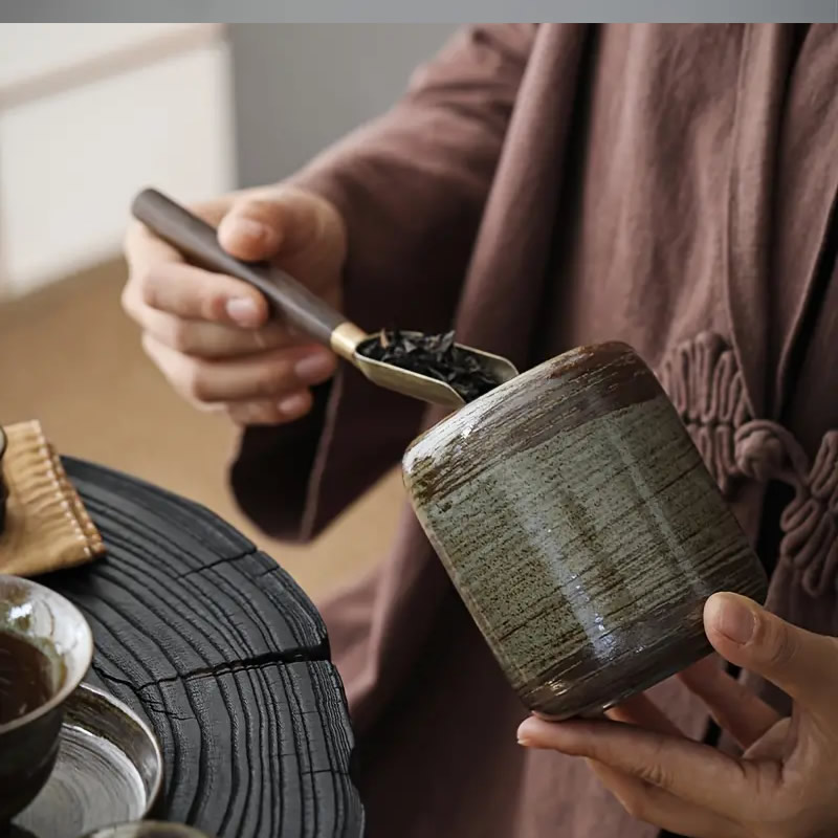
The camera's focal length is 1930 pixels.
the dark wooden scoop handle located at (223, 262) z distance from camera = 70.9 cm
